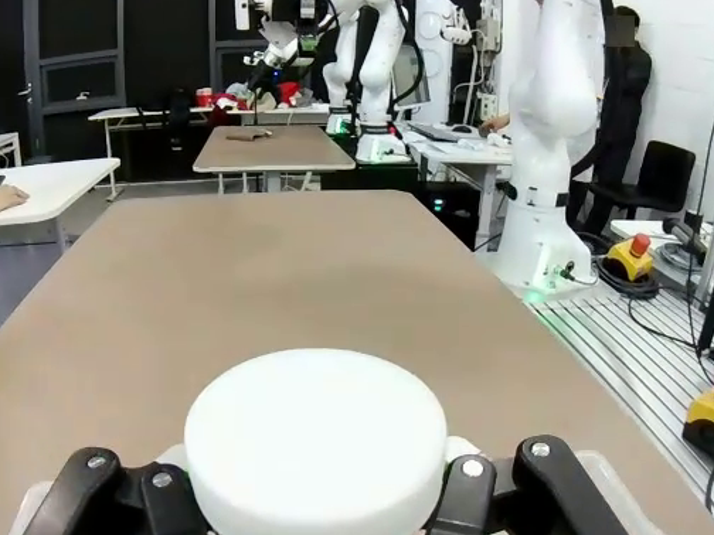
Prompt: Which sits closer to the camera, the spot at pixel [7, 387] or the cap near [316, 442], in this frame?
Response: The cap near [316, 442] is nearer the lens.

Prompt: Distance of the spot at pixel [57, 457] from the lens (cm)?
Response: Estimated at 30.6 cm.

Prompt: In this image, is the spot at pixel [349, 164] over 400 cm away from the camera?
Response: No

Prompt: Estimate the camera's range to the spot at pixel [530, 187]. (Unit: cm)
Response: That's 85.6 cm.

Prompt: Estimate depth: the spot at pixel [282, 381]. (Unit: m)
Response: Estimated at 0.108 m.

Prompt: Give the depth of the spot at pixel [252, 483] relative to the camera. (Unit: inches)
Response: I'd estimate 3.2 in.

